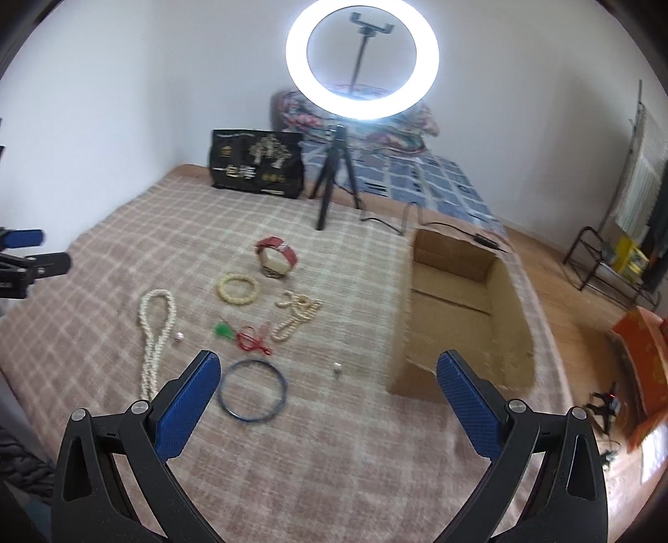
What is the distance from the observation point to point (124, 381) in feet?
0.65

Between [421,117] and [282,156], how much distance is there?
75.1 cm

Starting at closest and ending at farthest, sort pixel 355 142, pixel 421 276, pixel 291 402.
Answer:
pixel 291 402 → pixel 421 276 → pixel 355 142

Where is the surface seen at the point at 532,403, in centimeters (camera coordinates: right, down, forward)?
(26.8, 16.6, 22.8)

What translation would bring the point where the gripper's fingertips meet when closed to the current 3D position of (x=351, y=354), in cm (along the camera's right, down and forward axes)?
(2.4, 4.8, 14.3)

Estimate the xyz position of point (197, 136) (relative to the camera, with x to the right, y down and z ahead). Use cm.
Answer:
(-40.9, -43.7, 63.6)

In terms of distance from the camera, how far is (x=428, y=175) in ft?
3.08

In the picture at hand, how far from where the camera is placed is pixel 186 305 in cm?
28.8

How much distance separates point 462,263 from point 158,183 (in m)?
0.73

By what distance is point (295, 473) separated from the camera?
0.17 m

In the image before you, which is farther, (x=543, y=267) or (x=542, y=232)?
(x=542, y=232)

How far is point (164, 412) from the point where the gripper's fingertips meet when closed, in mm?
87

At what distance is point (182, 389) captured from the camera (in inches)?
2.80

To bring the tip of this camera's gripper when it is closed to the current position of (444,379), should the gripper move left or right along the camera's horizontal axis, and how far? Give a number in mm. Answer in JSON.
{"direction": "right", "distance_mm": 48}

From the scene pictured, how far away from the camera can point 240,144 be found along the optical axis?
493mm

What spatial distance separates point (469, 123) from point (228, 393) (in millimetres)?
1732

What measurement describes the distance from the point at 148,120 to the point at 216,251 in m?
0.45

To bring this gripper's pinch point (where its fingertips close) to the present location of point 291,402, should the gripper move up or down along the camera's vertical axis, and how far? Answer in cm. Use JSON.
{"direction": "down", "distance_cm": 8.2}

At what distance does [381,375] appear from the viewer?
0.840 feet

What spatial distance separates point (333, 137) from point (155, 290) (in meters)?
0.39

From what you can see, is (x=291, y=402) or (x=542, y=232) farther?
(x=542, y=232)

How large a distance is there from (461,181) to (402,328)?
1.05m

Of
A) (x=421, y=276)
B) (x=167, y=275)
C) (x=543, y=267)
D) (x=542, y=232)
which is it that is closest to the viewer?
(x=167, y=275)

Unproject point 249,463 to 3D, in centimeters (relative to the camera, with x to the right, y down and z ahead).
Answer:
(-6.8, 16.0, 17.1)

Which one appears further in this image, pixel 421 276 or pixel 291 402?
pixel 421 276

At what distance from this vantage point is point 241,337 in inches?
10.57

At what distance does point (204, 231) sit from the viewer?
41.1 centimetres
